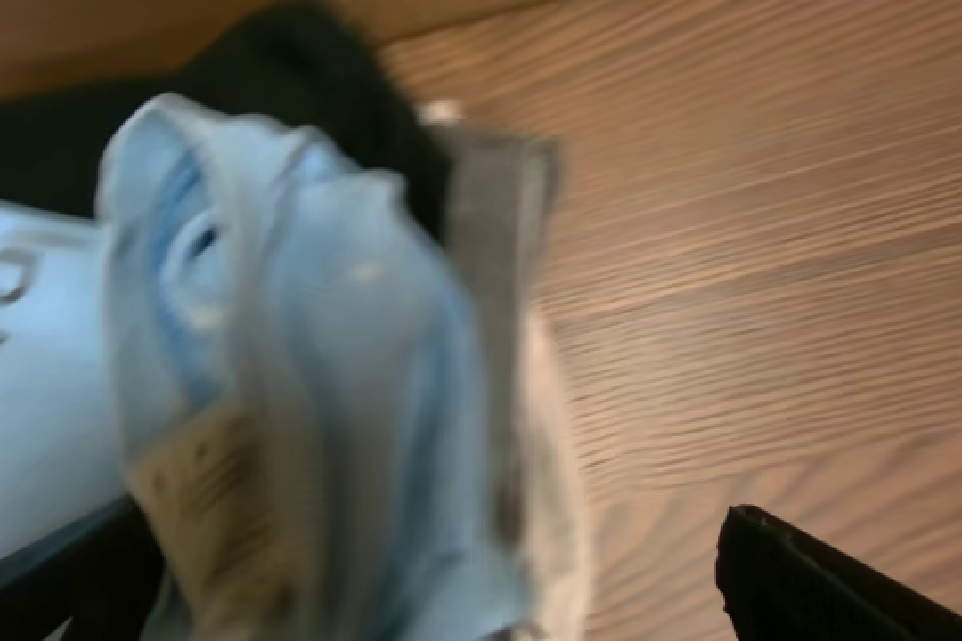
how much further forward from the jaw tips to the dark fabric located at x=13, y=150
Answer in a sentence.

Depth-wise, along the approach, the dark fabric located at x=13, y=150 lies in front of the fingers by 4.3 in.

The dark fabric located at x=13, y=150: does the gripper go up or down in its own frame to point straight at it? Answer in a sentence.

For pointing at the dark fabric located at x=13, y=150, the required vertical shift in the tool frame is up.

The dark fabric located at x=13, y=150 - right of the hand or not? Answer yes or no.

no

